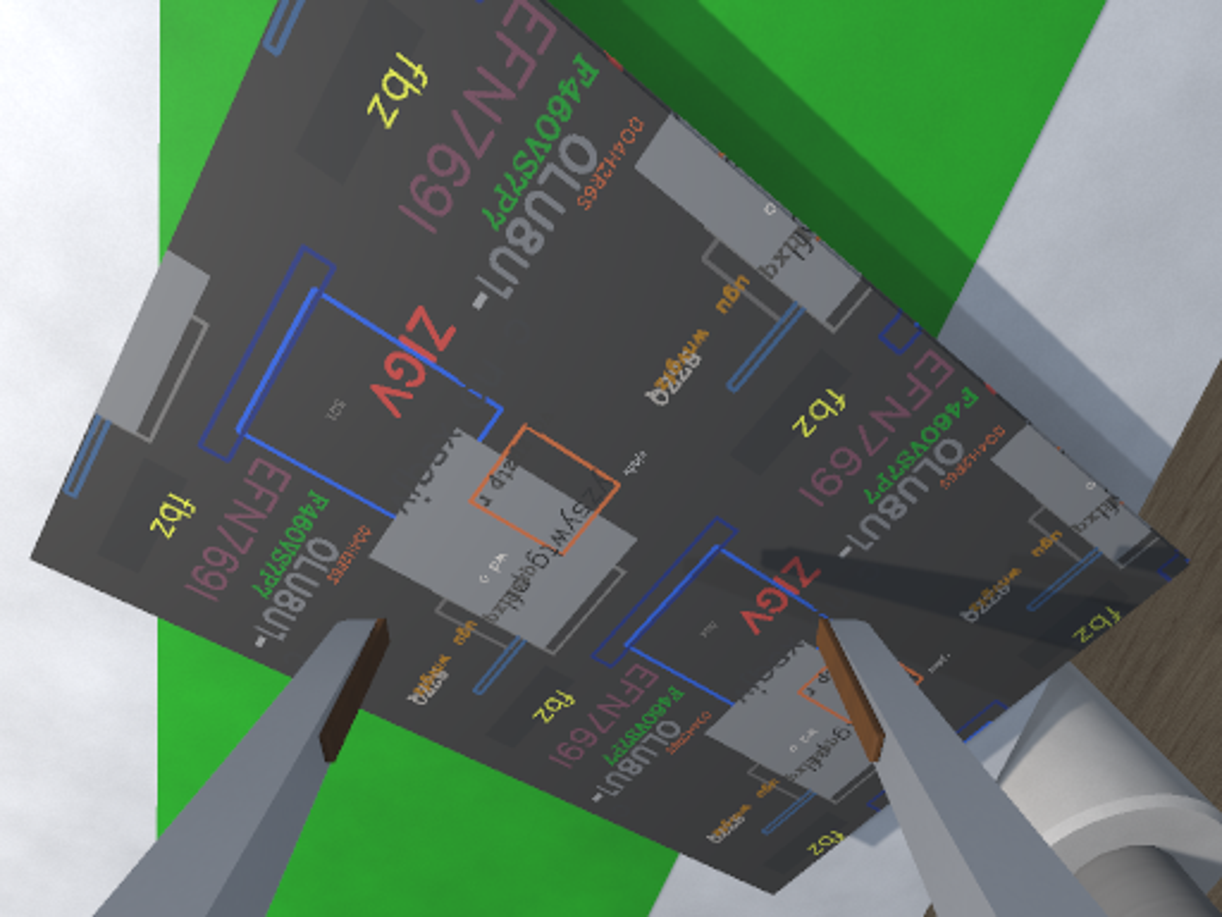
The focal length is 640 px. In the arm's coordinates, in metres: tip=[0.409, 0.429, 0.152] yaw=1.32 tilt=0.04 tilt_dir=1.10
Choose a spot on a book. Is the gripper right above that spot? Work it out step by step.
Book: pixel (571, 440)
Spot straight below the gripper: (595, 484)
Error right in the picture ≈ -0.005 m
Error up in the picture ≈ 0.011 m
Picture right, in the arm's axes = (cos(yaw), sin(yaw)) = (cos(1.32), sin(1.32)) = (0.248, 0.969)
Picture up, in the arm's axes = (-sin(yaw), cos(yaw)) = (-0.969, 0.248)
Move = error right · picture right + error up · picture up = -0.005 · (0.248, 0.969) + 0.011 · (-0.969, 0.248) = (-0.012, -0.002) m
New position = tip + move = (0.409, 0.429) + (-0.012, -0.002) = (0.397, 0.427) m
Length of the move = √((-0.012)² + (-0.002)²) = 0.012 m
Lined up (within 0.02 m)? 0.012 < 0.02, so yes
